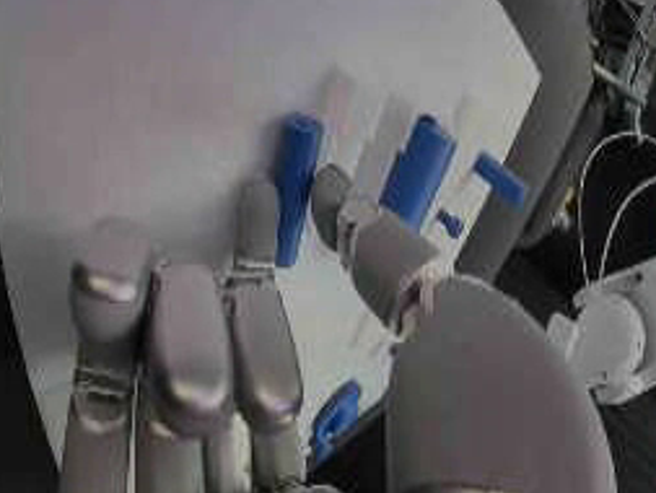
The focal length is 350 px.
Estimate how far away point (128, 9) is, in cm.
7.1
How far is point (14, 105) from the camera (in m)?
0.064
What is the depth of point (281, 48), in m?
0.105
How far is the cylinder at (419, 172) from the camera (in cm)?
16.2
